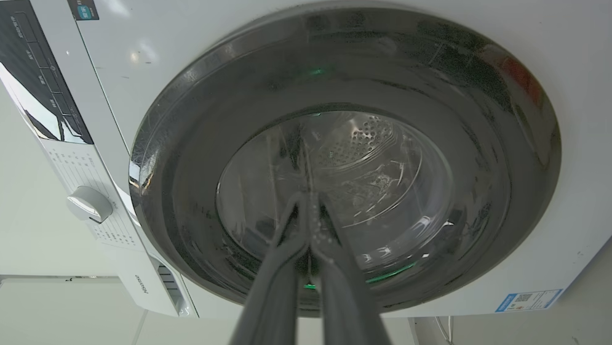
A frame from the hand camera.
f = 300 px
Input: Is the spot at pixel x=491, y=178 more than 200 millimeters from where the picture was taken? (yes/no)
Output: Yes
Input: Which of the spot at pixel x=537, y=90 and the spot at pixel x=93, y=169 is at the greater distance from the camera?
Output: The farther one is the spot at pixel x=93, y=169.
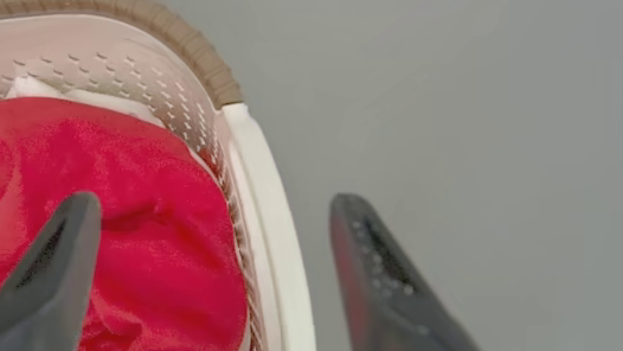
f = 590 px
Input: Is the spot at pixel x=461, y=174 more than 840 millimeters from where the picture was taken? (yes/no)
Output: No
Input: Which of the spot at pixel x=500, y=148 and the spot at pixel x=30, y=64 is at the greater distance from the camera?
Output: The farther one is the spot at pixel x=500, y=148.
